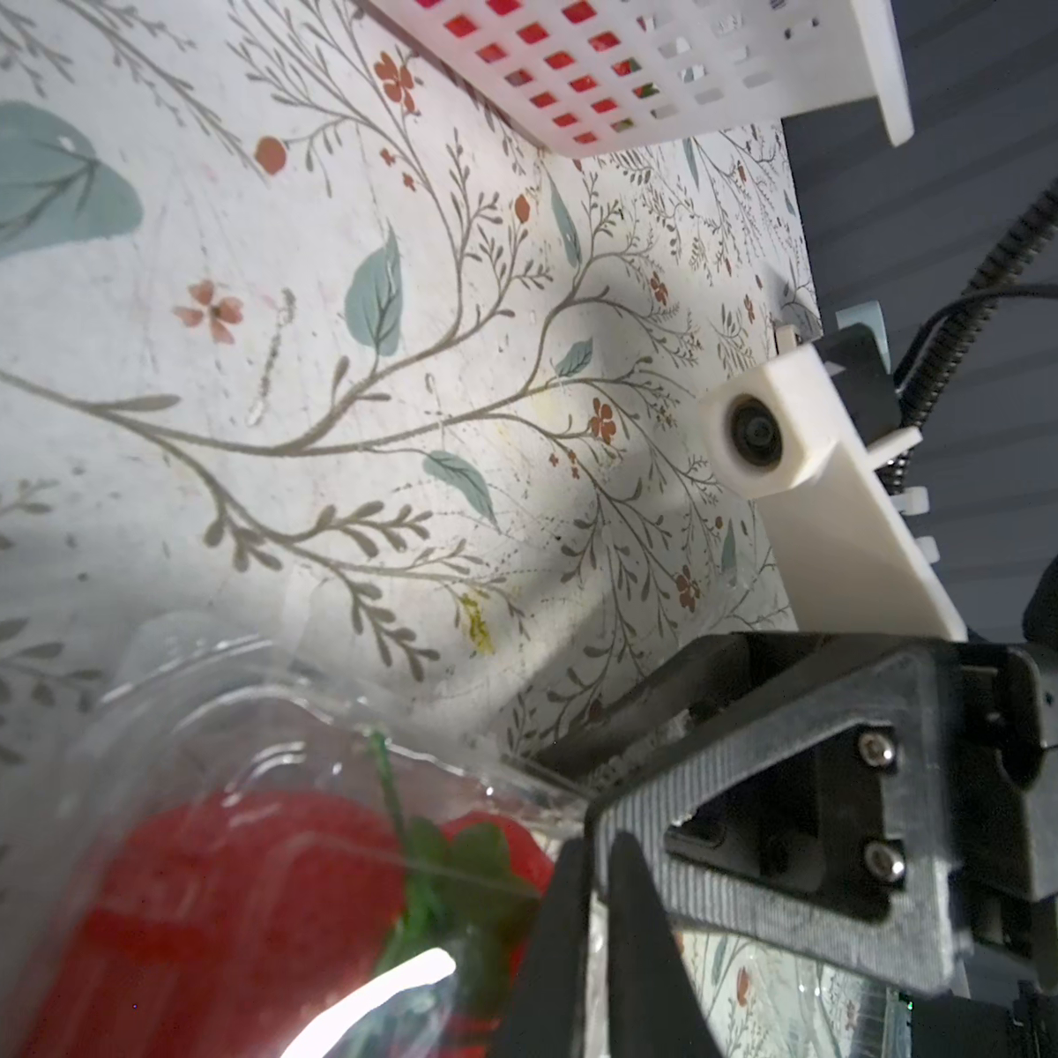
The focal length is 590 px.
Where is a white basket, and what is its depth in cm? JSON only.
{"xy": [606, 75], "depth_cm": 15.8}
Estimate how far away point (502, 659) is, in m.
0.15
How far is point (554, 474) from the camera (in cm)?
18.1
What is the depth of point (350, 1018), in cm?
9.1
